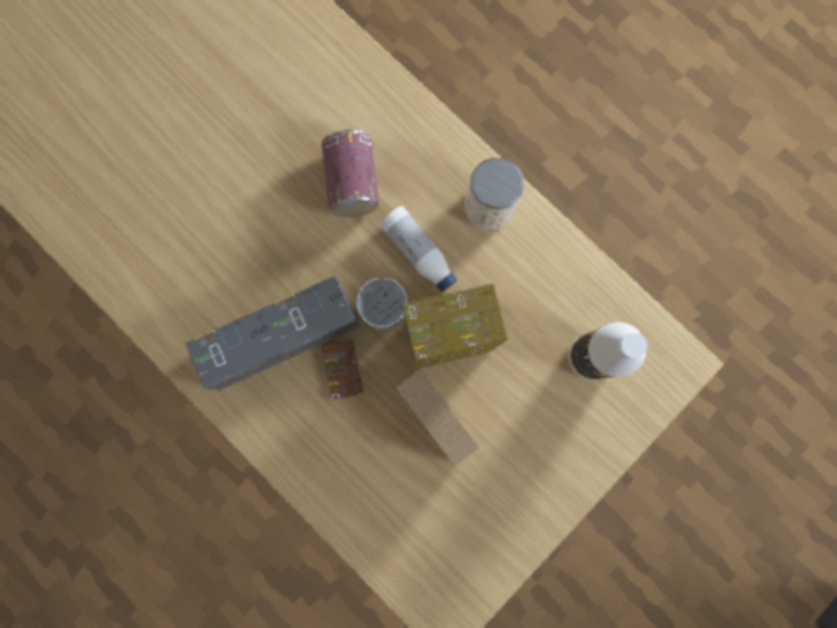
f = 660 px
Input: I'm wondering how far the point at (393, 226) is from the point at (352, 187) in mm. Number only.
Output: 81
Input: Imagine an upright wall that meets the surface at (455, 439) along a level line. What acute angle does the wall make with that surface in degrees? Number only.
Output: 90
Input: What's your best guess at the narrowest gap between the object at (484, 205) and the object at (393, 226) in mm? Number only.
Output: 69
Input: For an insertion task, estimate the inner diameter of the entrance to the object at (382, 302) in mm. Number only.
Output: 67
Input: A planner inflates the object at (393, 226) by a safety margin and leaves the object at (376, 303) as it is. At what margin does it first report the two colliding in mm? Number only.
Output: 40
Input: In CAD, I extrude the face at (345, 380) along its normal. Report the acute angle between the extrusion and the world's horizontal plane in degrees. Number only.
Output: 90
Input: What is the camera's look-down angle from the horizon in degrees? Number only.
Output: 82
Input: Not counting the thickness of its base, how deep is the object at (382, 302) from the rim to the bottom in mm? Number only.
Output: 64
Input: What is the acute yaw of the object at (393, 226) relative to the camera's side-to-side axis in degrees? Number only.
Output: 51
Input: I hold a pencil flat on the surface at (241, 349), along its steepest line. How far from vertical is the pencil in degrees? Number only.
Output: 90
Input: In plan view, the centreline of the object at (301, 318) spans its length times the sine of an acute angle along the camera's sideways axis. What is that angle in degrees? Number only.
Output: 64
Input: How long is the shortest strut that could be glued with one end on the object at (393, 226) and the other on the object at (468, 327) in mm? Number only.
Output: 29
